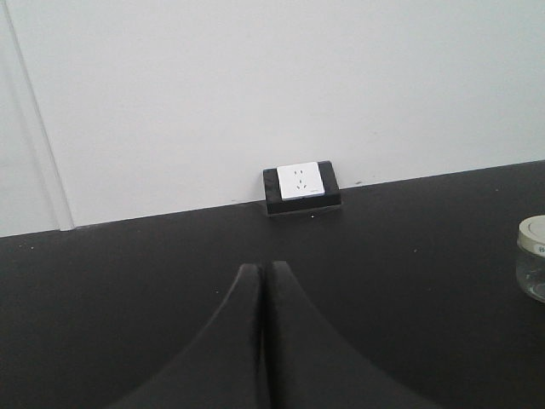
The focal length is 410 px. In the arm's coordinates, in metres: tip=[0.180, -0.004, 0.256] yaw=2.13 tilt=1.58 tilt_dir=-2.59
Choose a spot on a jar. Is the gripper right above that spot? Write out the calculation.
Jar: pixel (532, 256)
Going straight down, the gripper lands: below the picture
Error right in the picture ≈ 0.276 m
Error up in the picture ≈ 0.284 m
Picture right, in the arm's axes = (cos(yaw), sin(yaw)) = (cos(2.13), sin(2.13)) = (-0.531, 0.848)
Picture up, in the arm's axes = (-sin(yaw), cos(yaw)) = (-0.848, -0.531)
Move = error right · picture right + error up · picture up = 0.276 · (-0.531, 0.848) + 0.284 · (-0.848, -0.531) = (-0.387, 0.083) m
New position = tip + move = (0.180, -0.004) + (-0.387, 0.083) = (-0.207, 0.079) m
Length of the move = √((-0.387)² + 0.083²) = 0.396 m
Lined up (within 0.02 m)? 0.396 ≥ 0.02, so no
